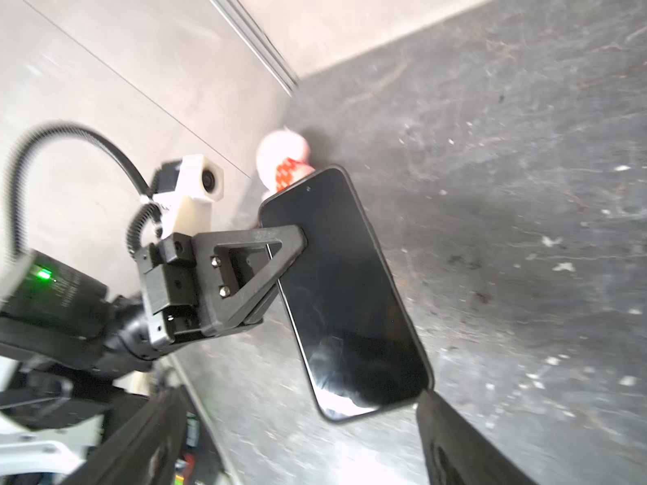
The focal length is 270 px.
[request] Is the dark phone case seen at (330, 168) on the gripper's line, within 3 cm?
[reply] no
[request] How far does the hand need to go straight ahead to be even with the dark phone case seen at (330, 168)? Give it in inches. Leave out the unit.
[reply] 5.2
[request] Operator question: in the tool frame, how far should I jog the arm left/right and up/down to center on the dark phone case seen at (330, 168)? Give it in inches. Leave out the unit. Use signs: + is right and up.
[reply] (0.7, 1.8)
